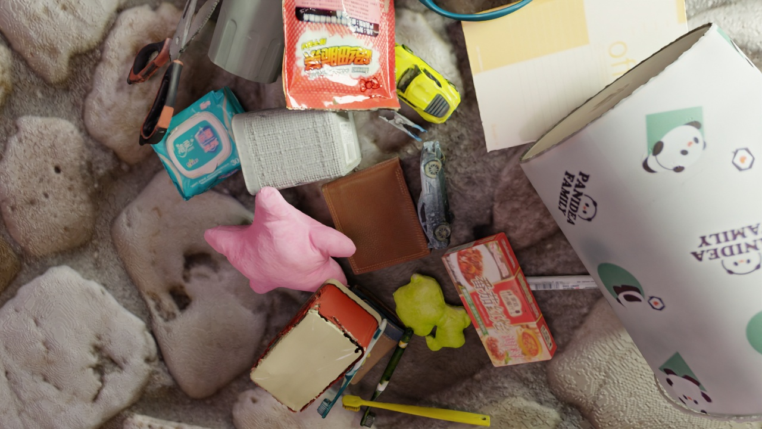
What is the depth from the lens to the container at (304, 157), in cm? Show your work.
Edge pixels: (238, 156), (356, 132)
Real span parallel to the image plane ≈ 13.5 cm
Span in the image = √((356 − 238)² + (156 − 132)²) = 120 px
Focal length ≈ 550 px
Distance = focal length × real span / span in the image = 550 × 13.5 / 120 = 61.9 cm
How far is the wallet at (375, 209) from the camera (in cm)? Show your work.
Edge pixels: (359, 170), (391, 266)
Real span parallel to the image plane ≈ 12.0 cm
Span in the image = √((391 − 359)² + (266 − 170)²) = 101 px
Distance = focal length × real span / span in the image = 550 × 12.0 / 101 = 65.3 cm
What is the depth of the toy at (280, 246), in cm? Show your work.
Edge pixels: (257, 192), (347, 285)
Real span parallel to the image plane ≈ 15.6 cm
Span in the image = √((347 − 257)² + (285 − 192)²) = 129 px
Distance = focal length × real span / span in the image = 550 × 15.6 / 129 = 66.5 cm
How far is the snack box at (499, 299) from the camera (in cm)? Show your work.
Edge pixels: (471, 242), (527, 362)
Real span parallel to the image plane ≈ 15.3 cm
Span in the image = √((527 − 471)² + (362 − 242)²) = 132 px
Distance = focal length × real span / span in the image = 550 × 15.3 / 132 = 63.8 cm
